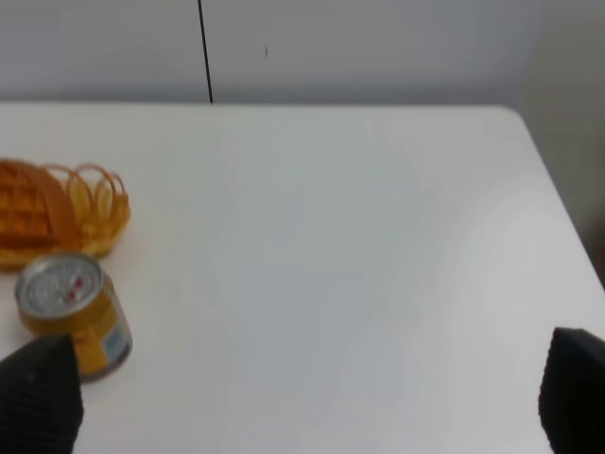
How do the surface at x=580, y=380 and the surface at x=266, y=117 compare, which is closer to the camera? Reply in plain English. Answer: The surface at x=580, y=380, by the look of it.
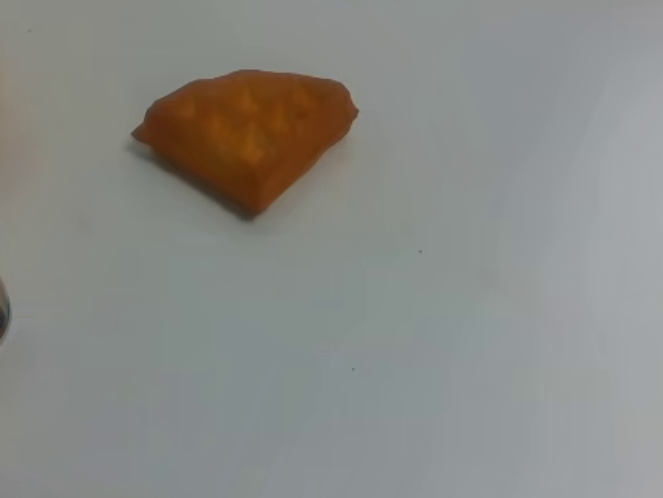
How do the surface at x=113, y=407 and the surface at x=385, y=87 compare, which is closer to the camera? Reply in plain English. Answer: The surface at x=113, y=407, by the look of it.
